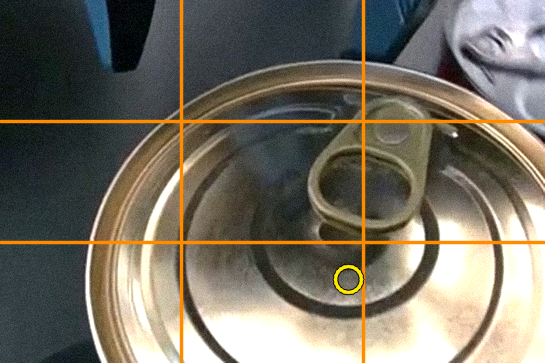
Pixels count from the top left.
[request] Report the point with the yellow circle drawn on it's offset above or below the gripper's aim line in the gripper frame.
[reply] 0.022 m up
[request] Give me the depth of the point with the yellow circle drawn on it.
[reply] roughly 0.082 m
